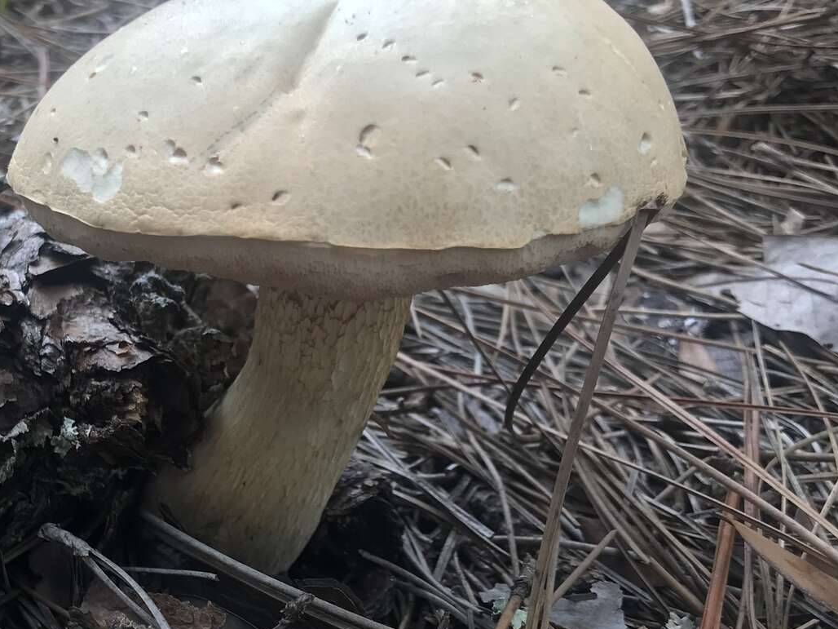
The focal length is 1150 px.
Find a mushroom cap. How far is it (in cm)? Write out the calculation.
Pixel: (359, 126)
Edges: (14, 155), (670, 105)
Span in pixels = √((670 - 14)² + (155 - 105)²) = 658 px
Real span ≈ 10.7 cm
Depth = focal length · real span / span in pixels = 1150 · 10.7 / 658 = 18.7 cm
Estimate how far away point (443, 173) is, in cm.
17.8
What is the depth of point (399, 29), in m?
0.190
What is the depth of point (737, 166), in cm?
36.7
